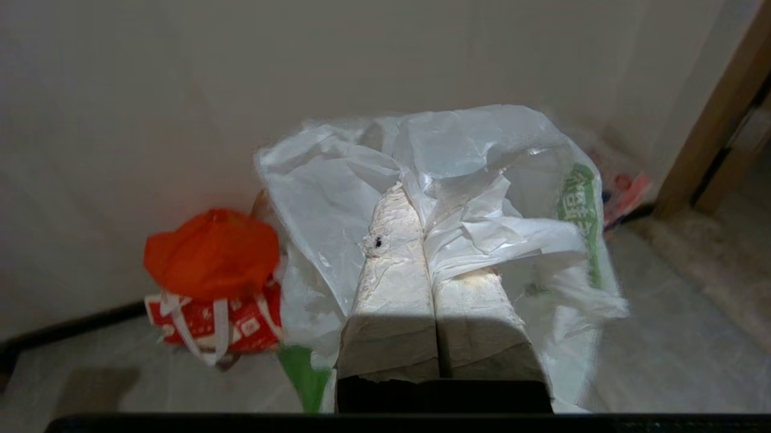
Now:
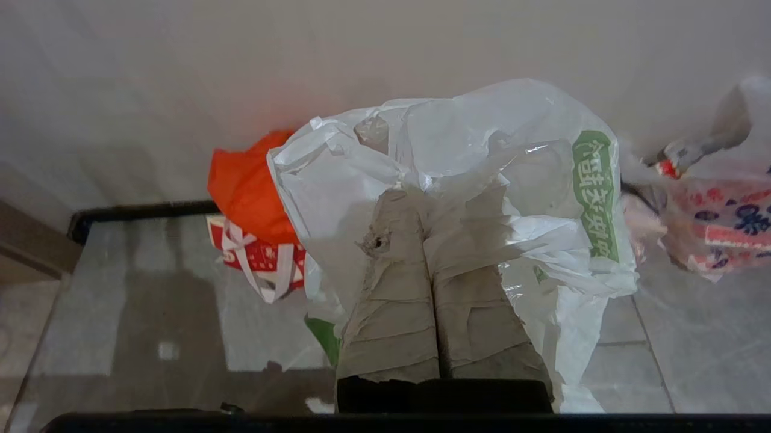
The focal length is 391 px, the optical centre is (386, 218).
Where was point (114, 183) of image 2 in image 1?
[47, 300]
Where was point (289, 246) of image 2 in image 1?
[223, 302]
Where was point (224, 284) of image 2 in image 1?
[167, 373]
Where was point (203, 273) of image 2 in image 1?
[144, 368]
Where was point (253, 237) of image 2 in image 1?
[189, 298]
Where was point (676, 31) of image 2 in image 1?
[476, 89]
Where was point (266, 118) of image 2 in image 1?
[191, 205]
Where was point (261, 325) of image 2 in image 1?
[208, 400]
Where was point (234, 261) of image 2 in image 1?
[174, 333]
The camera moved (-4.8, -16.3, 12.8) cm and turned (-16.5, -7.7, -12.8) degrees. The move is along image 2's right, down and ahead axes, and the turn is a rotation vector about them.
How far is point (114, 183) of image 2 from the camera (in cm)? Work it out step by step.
Match in image 1: (47, 300)
Lens distortion: small
With the camera's turn undone = (47, 300) rotated by (16.5, 7.7, 12.8) degrees = (131, 120)
Disparity in y = 120 − 183 = -63 px
Pixels from centre = 120 − 218 = -98 px
Depth = (focal length × move down − pixels from centre × move ahead) ÷ disparity = (391 × (-16.3) − (-98) × 12.8) ÷ (-63) = (-6373.3 − (-1254.4)) ÷ (-63) = -5118.9 ÷ (-63) = 81.3 cm
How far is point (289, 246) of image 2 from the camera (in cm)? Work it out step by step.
Match in image 1: (223, 302)
Lens distortion: small
With the camera's turn undone = (223, 302) rotated by (16.5, 7.7, 12.8) degrees = (281, 157)
Disparity in y = 157 − 246 = -89 px
Pixels from centre = 157 − 218 = -61 px
Depth = (focal length × move down − pixels from centre × move ahead) ÷ disparity = (391 × (-16.3) − (-61) × 12.8) ÷ (-89) = (-6373.3 − (-780.8)) ÷ (-89) = -5592.5 ÷ (-89) = 62.8 cm
